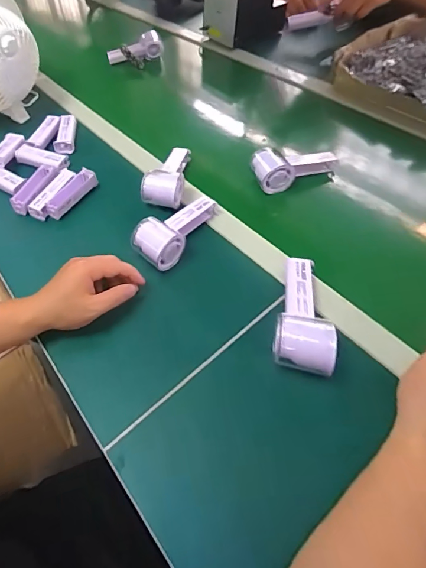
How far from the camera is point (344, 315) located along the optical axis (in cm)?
56.7

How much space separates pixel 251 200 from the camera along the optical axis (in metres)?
1.533

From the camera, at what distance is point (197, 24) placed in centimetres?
109.3

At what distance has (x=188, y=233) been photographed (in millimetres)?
606

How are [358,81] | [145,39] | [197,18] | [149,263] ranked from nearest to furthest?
1. [149,263]
2. [358,81]
3. [145,39]
4. [197,18]

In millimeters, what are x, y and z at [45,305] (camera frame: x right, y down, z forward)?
(-207, 23, 482)

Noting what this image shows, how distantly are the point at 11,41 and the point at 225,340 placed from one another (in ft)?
2.111

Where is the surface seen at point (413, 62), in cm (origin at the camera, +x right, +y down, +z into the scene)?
(37.9, -43.3, 78.2)

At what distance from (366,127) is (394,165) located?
1502 millimetres

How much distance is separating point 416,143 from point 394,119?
2.39 inches

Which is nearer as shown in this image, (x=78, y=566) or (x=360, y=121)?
(x=78, y=566)

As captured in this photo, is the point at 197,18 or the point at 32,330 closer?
the point at 32,330

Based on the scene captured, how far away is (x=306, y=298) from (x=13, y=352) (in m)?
0.366

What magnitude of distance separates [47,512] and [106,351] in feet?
0.676

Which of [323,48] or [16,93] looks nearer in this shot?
[16,93]

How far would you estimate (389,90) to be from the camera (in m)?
0.783

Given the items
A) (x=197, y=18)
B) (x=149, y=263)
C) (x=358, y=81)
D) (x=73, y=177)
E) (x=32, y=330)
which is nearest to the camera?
(x=32, y=330)

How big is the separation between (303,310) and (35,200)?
17.10 inches

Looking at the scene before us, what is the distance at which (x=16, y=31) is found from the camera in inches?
24.61

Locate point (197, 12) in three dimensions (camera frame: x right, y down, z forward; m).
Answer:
(-0.040, -0.830, 1.091)

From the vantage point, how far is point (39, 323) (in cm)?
48.0

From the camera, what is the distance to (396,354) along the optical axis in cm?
54.1

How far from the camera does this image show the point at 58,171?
0.656 meters
